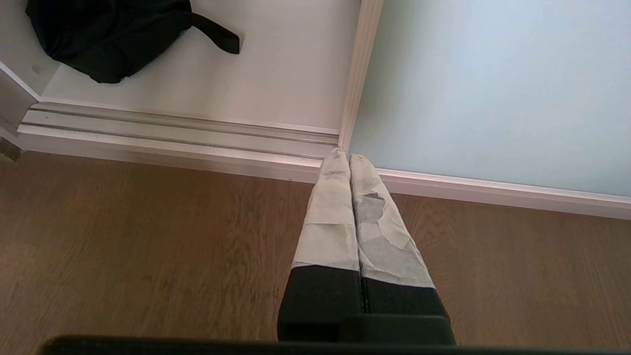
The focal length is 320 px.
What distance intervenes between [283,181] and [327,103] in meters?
0.22

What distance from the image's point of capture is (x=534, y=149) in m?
0.57

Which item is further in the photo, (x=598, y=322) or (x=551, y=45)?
(x=598, y=322)

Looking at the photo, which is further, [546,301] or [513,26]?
[546,301]

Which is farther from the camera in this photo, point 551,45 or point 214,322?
point 214,322

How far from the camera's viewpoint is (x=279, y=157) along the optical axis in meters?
0.72

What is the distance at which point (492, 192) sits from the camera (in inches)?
29.27

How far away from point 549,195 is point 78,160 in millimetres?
1122

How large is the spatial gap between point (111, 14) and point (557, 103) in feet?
3.10

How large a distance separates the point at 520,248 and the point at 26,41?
123.9 cm

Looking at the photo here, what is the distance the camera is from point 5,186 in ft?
2.36

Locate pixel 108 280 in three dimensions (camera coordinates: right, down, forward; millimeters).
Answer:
(-432, 210, 649)

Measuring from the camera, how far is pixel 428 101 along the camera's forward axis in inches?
18.86

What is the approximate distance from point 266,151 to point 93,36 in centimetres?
48.8

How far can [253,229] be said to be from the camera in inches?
28.18

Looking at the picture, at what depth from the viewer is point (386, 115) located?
0.52m

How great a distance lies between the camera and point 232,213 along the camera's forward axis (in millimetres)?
728

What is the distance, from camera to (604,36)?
364 millimetres

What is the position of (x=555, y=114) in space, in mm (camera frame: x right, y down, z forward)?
(373, -100, 488)

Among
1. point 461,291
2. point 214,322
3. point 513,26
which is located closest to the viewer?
point 513,26

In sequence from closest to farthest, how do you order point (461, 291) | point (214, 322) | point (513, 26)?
point (513, 26) < point (214, 322) < point (461, 291)

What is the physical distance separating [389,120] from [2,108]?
81.8 cm

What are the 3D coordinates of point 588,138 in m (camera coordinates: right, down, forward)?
(0.473, -0.071, 0.542)
